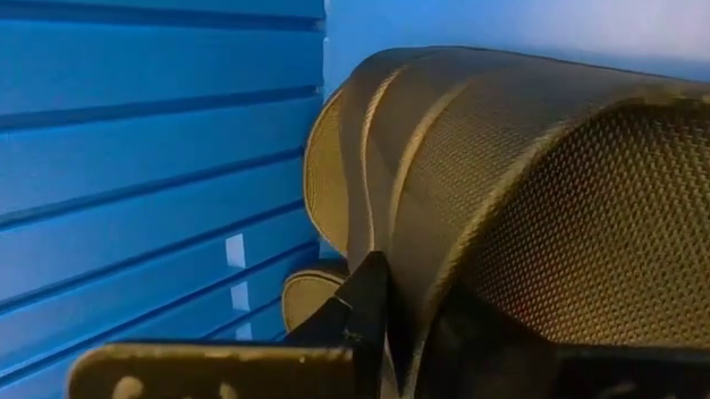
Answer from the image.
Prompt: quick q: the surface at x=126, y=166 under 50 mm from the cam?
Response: No

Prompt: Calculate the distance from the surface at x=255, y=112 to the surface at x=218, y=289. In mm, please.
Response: Approx. 84 mm

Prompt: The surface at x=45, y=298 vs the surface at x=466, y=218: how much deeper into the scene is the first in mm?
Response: Approx. 53 mm

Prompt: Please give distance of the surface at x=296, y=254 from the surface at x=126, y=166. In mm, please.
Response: Approx. 99 mm

